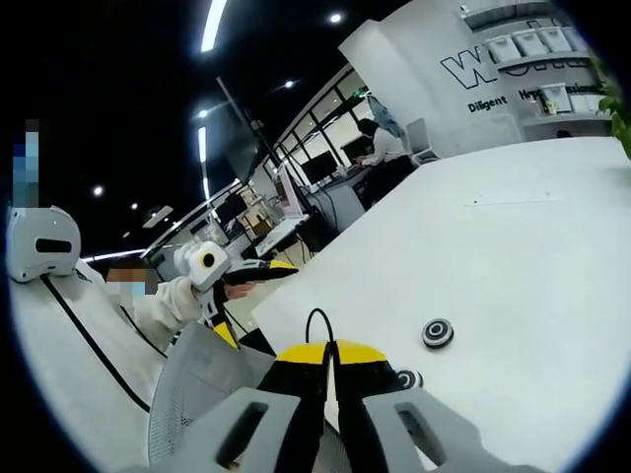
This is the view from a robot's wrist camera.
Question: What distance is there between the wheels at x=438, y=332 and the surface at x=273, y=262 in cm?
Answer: 27.2

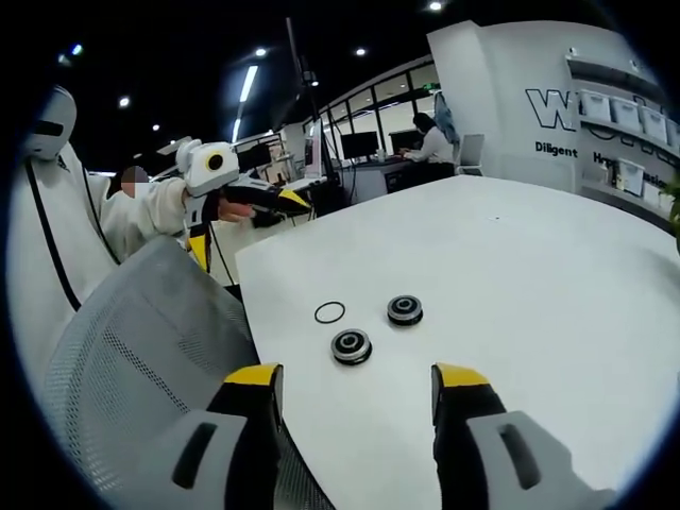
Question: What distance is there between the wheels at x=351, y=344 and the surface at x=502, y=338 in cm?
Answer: 16.9

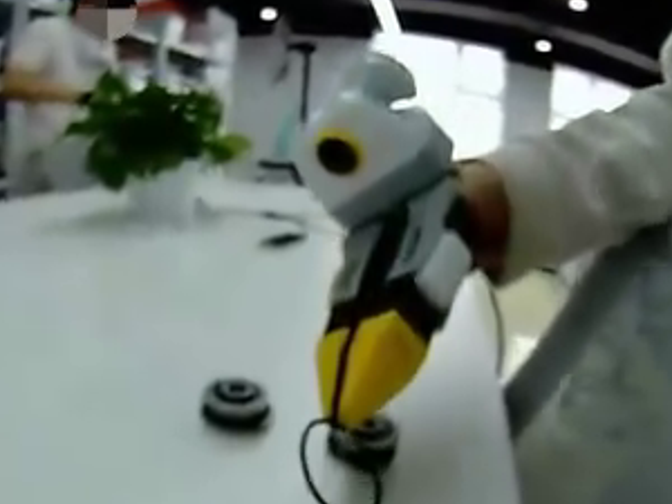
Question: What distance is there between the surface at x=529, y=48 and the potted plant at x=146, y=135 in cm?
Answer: 553.1

